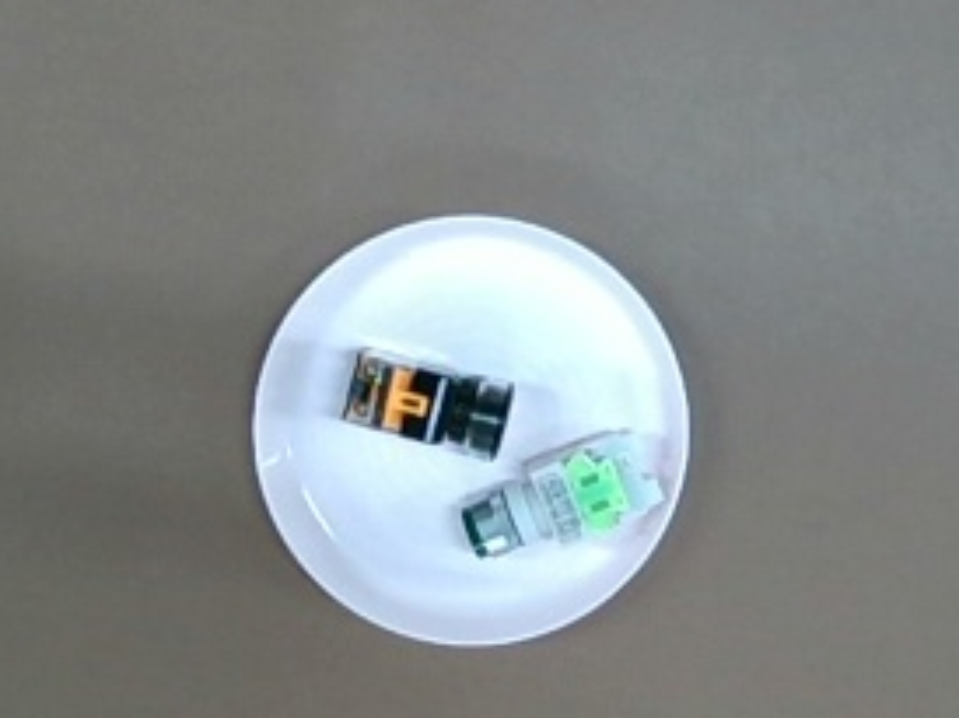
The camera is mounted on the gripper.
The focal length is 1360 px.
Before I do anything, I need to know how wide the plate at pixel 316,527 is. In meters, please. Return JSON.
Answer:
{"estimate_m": 0.186}
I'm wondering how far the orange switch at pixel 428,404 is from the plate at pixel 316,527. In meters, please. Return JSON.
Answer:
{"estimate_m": 0.074}
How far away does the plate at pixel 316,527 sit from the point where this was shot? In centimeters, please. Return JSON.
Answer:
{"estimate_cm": 58.2}
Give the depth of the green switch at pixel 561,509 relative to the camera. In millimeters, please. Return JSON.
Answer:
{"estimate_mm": 570}
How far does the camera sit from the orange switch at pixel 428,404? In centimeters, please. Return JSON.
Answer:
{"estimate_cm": 56.7}
